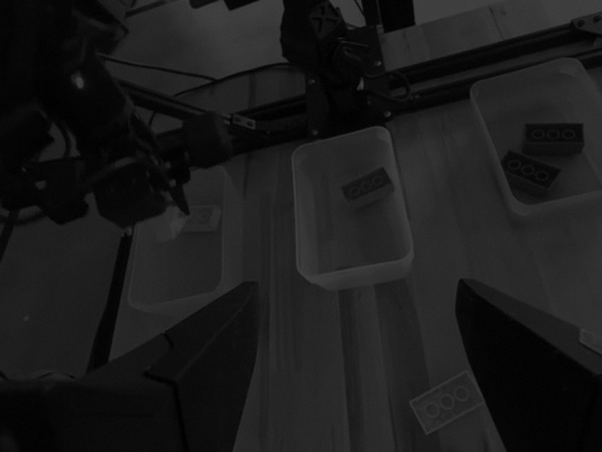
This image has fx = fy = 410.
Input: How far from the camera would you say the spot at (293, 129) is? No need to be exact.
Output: 611 millimetres
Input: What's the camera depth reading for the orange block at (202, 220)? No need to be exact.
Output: 573 millimetres
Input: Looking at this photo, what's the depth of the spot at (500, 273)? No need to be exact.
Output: 432 millimetres
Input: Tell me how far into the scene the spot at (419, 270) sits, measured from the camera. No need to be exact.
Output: 465 millimetres
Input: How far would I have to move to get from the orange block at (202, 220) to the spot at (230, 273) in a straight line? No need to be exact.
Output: 113 millimetres
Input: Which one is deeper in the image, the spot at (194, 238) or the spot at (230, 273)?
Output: the spot at (194, 238)
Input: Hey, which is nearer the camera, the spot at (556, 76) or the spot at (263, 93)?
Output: the spot at (556, 76)
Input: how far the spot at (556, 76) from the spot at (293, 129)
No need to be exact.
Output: 350 millimetres
